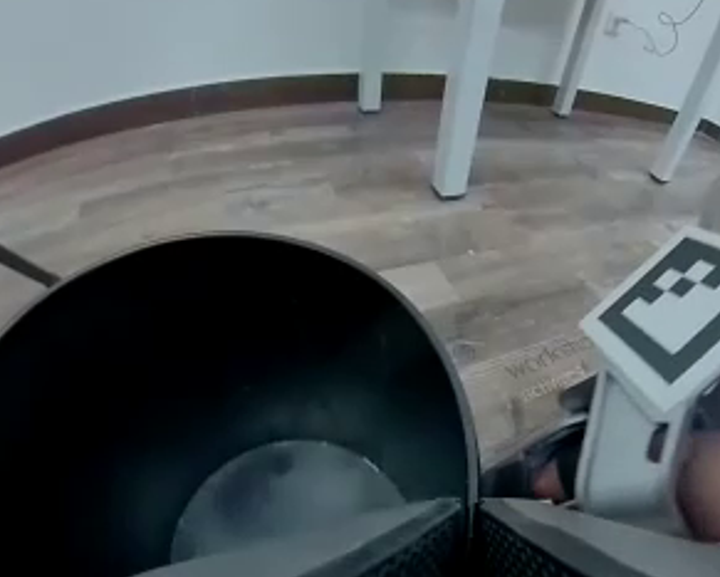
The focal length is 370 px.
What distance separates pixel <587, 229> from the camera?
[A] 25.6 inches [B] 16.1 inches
A
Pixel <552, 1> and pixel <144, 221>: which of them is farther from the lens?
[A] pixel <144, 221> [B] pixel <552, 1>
B
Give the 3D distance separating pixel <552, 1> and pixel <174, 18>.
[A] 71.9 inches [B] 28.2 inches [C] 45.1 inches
C
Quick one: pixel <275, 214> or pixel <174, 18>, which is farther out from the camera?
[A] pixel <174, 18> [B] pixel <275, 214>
A
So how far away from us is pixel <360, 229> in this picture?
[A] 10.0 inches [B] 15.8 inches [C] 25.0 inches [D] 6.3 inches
C
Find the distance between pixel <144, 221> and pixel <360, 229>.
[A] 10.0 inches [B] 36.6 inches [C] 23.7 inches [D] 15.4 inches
D
